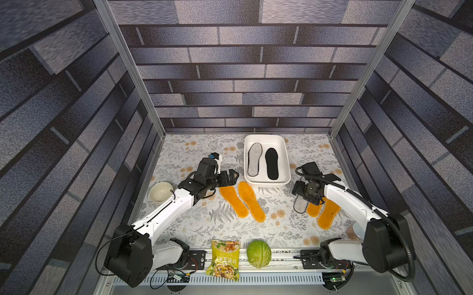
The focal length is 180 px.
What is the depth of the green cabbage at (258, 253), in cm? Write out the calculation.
Real span ~ 10.0 cm
Edges: (246, 253), (271, 253)
Apparent span = 271 - 246 = 25 px
Distance = focal length * real span / apparent span = 180 * 10.0 / 25 = 72.0 cm
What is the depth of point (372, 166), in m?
0.91
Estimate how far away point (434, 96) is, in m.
0.61
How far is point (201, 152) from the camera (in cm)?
113.6
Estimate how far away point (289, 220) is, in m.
0.86
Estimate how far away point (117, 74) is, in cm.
82.2
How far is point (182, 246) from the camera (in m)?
0.66
